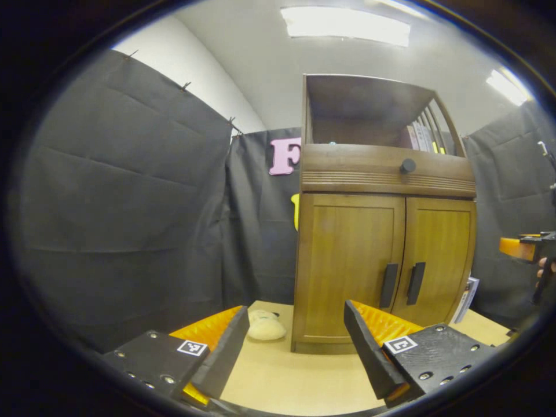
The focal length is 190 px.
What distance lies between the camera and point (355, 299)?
0.349 meters

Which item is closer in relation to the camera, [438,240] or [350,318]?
[350,318]

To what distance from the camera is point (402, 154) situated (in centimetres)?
32.9

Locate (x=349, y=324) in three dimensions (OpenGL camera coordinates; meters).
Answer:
(0.050, -0.095, -0.102)

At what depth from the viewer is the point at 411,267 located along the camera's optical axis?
0.305 m

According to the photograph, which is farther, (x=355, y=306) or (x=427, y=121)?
(x=427, y=121)

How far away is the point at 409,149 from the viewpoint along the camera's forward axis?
1.063 ft

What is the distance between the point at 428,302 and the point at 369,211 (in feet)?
1.024

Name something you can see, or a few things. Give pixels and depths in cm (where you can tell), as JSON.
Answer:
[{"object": "round knob", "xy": [408, 166], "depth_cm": 31.4}, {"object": "pale bench", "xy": [289, 376]}]

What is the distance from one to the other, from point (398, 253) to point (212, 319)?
15.04 inches

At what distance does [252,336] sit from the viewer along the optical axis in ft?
1.485

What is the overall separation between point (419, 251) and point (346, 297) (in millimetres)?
200

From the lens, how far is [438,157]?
0.298m

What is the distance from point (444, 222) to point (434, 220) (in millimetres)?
32

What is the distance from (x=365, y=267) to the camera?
1.159 feet

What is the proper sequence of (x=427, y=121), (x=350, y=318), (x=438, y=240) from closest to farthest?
(x=350, y=318), (x=438, y=240), (x=427, y=121)

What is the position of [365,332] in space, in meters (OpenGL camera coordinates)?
(0.050, -0.082, -0.076)

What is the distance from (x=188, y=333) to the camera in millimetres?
77
